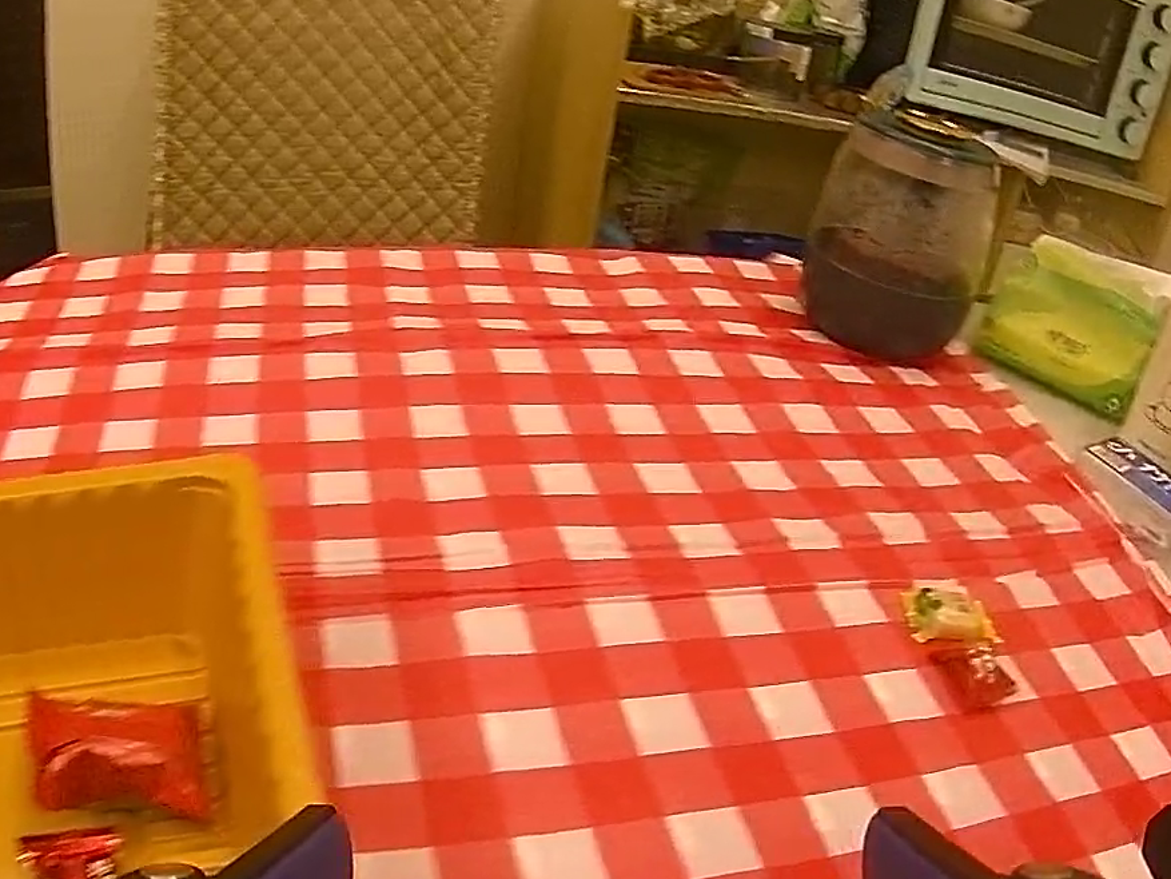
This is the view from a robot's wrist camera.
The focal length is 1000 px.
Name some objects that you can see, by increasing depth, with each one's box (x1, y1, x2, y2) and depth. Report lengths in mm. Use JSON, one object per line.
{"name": "red snack packet", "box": [28, 692, 211, 822], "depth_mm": 288}
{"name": "red snack packet", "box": [931, 644, 1016, 711], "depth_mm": 422}
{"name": "small wrapped candy", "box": [901, 584, 999, 645], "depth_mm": 452}
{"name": "glass jar", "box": [802, 108, 997, 362], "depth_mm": 630}

